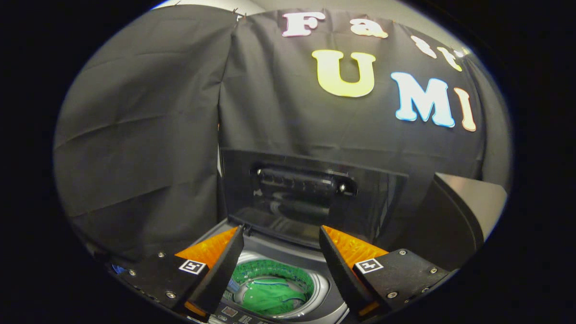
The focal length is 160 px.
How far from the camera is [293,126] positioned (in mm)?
702

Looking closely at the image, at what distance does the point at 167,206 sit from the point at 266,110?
2.277 feet

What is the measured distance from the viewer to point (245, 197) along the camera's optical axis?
0.32m

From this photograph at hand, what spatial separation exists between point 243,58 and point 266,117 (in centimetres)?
41.0

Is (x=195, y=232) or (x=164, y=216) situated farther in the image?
(x=195, y=232)

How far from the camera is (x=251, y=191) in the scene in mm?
302

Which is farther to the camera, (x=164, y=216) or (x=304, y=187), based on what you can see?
(x=164, y=216)

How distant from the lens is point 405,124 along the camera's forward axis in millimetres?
571

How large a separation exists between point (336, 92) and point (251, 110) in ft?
1.33

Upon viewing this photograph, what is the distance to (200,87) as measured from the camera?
575 millimetres

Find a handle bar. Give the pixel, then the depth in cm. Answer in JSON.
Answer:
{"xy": [302, 179], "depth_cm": 24.5}

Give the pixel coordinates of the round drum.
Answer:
[321, 286]

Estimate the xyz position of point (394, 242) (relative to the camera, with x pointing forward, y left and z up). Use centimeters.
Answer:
(65.8, -64.0, -54.5)

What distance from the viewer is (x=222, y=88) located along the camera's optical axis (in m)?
0.65

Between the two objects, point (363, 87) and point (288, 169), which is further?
point (363, 87)

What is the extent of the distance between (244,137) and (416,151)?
843 mm

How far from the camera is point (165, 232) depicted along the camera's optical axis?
515 mm

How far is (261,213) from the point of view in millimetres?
323

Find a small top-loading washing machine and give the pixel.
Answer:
[310, 304]

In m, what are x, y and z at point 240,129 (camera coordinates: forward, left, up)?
(0.709, 0.222, 0.176)
